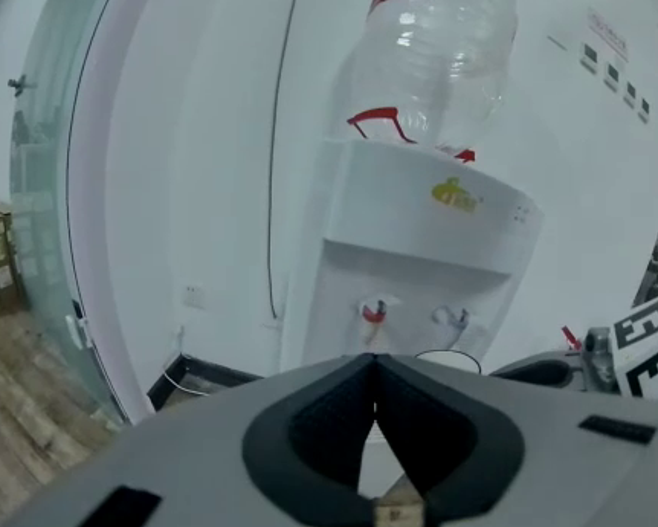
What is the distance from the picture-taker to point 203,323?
28.88 inches

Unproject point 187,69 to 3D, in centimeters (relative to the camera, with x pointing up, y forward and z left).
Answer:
(49.4, 45.1, 39.6)

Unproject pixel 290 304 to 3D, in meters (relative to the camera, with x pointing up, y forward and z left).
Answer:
(-0.047, 0.265, 0.044)

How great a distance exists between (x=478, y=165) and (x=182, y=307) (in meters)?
0.988

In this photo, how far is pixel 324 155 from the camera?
19.8 centimetres

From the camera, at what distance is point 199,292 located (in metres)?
0.691

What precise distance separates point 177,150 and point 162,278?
0.386m

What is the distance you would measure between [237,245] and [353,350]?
17.56 inches

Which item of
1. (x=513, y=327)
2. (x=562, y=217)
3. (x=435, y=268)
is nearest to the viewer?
(x=435, y=268)

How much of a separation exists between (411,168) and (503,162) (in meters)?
0.498

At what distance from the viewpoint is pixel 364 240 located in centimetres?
22.4

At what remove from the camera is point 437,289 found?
0.929 ft

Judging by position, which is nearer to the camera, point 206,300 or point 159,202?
point 159,202

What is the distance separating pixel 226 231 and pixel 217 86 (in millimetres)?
382

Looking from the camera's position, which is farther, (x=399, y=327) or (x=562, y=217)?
(x=562, y=217)

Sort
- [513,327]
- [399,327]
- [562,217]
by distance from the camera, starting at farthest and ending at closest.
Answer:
[513,327], [562,217], [399,327]

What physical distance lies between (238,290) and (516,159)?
34.32 inches

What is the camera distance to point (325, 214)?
0.716ft

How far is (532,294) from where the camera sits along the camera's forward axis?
1.912ft

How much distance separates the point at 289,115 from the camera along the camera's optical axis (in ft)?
1.598

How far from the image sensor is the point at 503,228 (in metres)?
0.218

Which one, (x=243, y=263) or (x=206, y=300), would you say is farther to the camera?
(x=206, y=300)

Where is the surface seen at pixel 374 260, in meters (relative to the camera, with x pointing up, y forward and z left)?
(0.003, 0.267, -0.054)
